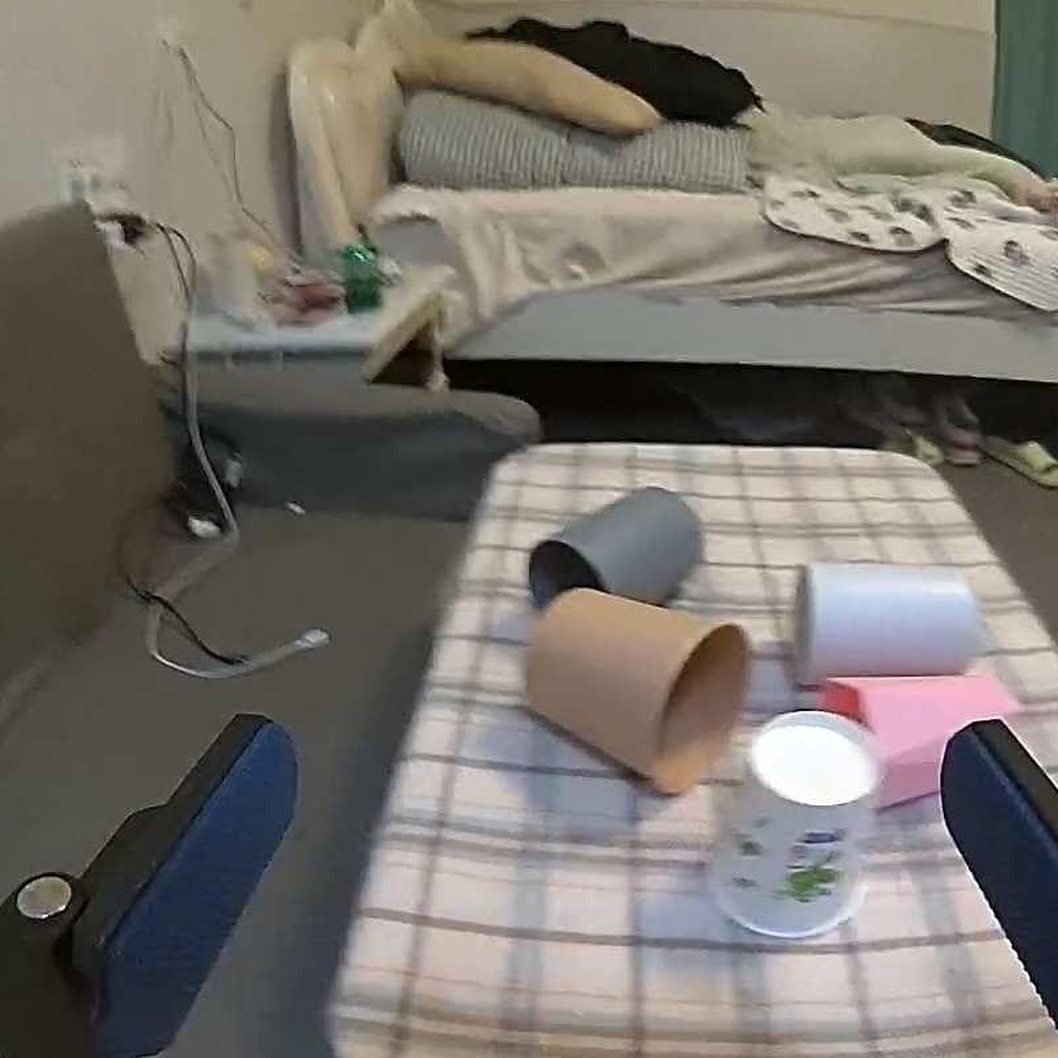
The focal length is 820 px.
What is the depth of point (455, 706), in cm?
44.2
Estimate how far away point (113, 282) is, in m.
0.891
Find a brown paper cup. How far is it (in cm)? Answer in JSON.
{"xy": [638, 685], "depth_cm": 35.7}
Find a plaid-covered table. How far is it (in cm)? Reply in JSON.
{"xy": [592, 969], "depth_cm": 29.7}
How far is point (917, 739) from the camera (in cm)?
34.5
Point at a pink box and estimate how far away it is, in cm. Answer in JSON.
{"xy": [919, 727], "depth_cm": 34.9}
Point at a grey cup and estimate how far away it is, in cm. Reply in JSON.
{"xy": [617, 544], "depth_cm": 48.4}
